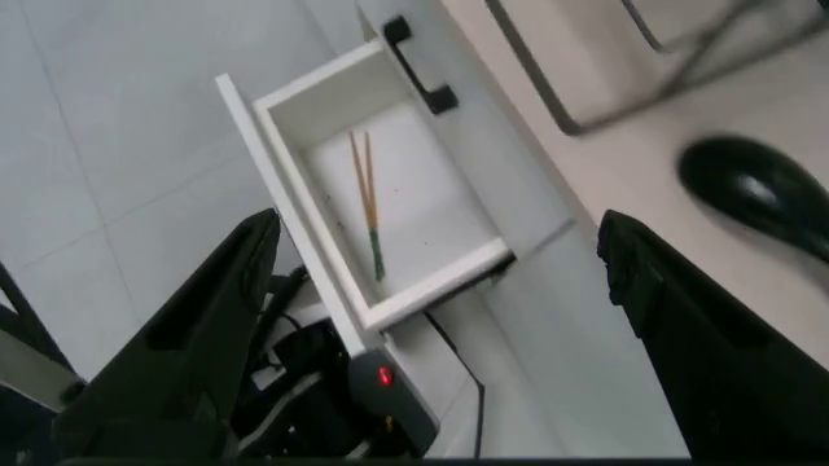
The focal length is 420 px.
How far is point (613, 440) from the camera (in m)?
0.51
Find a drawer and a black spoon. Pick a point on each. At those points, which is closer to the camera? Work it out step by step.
Drawer: pixel (355, 97), depth: about 60.0 cm
Black spoon: pixel (738, 174), depth: about 17.4 cm
Compare the depths: 17.4 < 60.0
Closer: black spoon
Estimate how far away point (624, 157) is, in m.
0.19
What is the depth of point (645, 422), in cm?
34.2
